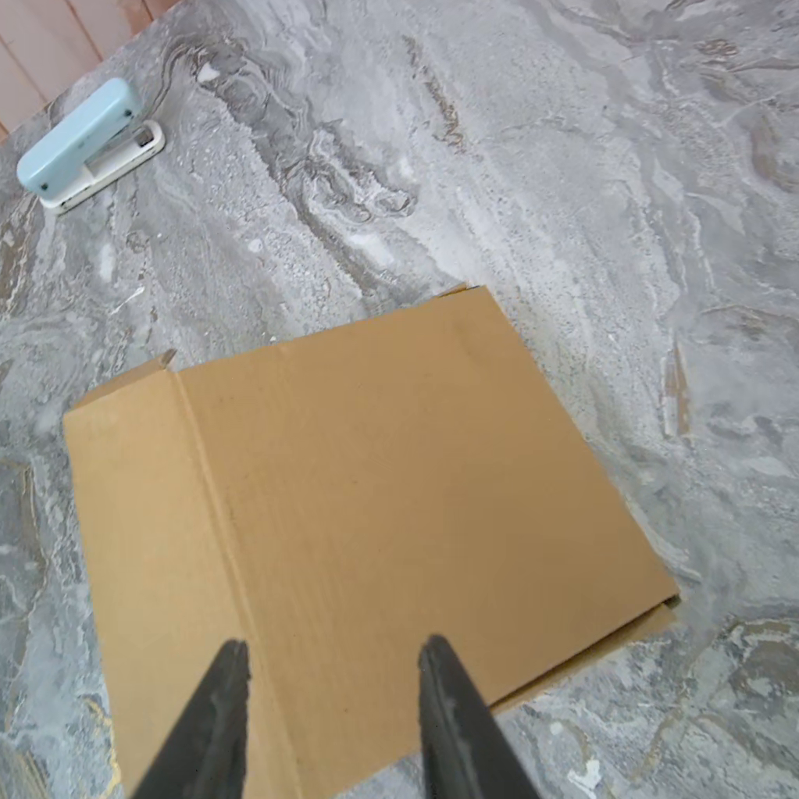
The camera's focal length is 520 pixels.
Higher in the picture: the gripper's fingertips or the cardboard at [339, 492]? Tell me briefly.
The cardboard at [339, 492] is higher in the picture.

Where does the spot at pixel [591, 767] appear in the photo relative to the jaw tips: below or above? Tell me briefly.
The spot at pixel [591, 767] appears below the jaw tips in the photo.

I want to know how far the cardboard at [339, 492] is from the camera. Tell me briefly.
Close to 7.7 in.

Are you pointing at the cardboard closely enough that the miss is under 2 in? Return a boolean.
True

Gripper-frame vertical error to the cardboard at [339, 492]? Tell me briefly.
Move the gripper 1.5 in down.

